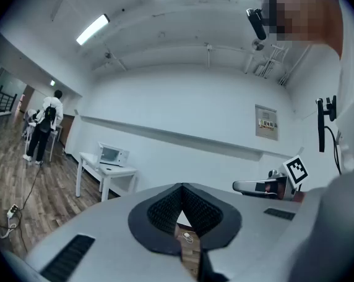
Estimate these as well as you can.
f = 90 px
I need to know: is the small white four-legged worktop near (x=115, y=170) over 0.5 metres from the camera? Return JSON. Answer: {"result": true}
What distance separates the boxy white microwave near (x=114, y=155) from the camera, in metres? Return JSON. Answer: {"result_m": 1.26}
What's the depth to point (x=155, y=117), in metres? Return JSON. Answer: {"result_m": 1.49}
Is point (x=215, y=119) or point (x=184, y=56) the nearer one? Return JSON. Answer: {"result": "point (x=215, y=119)"}
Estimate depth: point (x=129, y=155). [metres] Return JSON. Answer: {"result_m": 1.61}
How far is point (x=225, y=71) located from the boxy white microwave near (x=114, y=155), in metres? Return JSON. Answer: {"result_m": 2.42}
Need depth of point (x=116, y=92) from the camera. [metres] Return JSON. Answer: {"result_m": 1.94}
